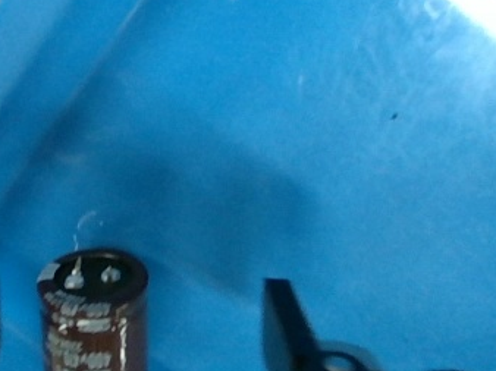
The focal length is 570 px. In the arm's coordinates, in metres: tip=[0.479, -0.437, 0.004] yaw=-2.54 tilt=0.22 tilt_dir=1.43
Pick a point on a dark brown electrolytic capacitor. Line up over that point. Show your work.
Dark brown electrolytic capacitor: at (91, 345)
Going straight down, the gripper lands at: (128, 319)
Error right in the image ≈ -0.003 m
Error up in the image ≈ 0.014 m, after correcting for the viewing angle (in raw pixels, the point is below the landing spot)
Image right, in the arm's axes = (cos(yaw), sin(yaw)) = (cos(-2.54), sin(-2.54)) = (-0.824, -0.566)
Image up, in the arm's axes = (-sin(yaw), cos(yaw)) = (0.566, -0.824)
Move = error right * image right + error up * image up = -0.003 * (-0.824, -0.566) + 0.014 * (0.566, -0.824) = (0.010, -0.010) m
Goal = tip + move = (0.479, -0.437) + (0.010, -0.010) = (0.489, -0.447) m
Distance to move = sqrt(0.010^2 + (-0.010)^2) = 0.014 m
Lined up before the move (within 0.02 m)? 0.014 < 0.02, so yes
